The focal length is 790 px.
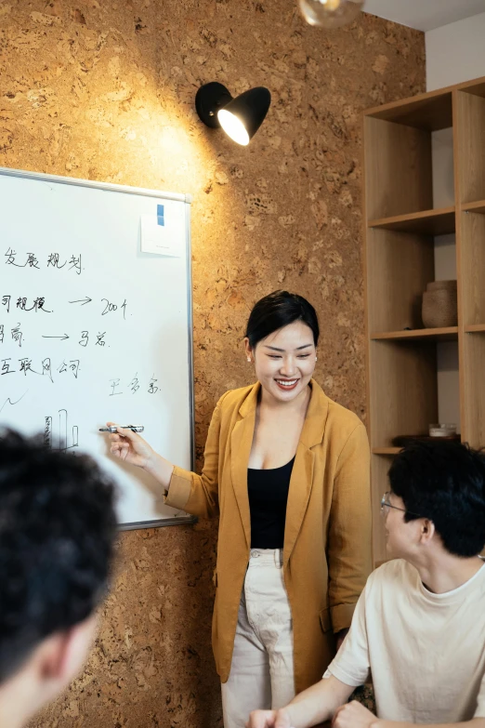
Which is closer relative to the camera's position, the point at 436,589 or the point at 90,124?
the point at 436,589

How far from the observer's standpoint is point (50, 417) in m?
2.19

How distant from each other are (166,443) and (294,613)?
0.67 m

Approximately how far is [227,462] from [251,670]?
569 mm

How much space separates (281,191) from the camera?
9.32 ft

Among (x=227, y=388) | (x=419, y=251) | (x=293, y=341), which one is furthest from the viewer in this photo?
(x=419, y=251)

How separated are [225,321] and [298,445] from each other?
2.16 ft

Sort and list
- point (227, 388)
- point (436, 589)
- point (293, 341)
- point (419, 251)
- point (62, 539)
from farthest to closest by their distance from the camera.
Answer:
point (419, 251) → point (227, 388) → point (293, 341) → point (436, 589) → point (62, 539)

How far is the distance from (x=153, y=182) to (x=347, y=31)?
115cm

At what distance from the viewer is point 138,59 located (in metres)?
2.44

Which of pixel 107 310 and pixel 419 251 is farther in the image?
pixel 419 251

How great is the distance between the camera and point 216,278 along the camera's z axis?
104 inches

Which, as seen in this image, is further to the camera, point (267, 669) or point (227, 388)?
point (227, 388)

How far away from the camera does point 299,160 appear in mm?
2900

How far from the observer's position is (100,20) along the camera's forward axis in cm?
236

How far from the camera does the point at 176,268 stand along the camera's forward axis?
8.19 ft

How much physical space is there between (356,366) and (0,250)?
1496 millimetres

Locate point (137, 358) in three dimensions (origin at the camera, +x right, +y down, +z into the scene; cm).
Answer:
(-32, -2, 238)

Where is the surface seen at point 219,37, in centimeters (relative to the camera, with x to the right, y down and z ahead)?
(-8, -110, 265)

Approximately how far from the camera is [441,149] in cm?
332

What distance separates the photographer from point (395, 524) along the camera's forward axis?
5.34 feet

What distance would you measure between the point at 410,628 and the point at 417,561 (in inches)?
5.7

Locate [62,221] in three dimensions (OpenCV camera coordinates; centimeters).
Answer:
(-51, -40, 224)
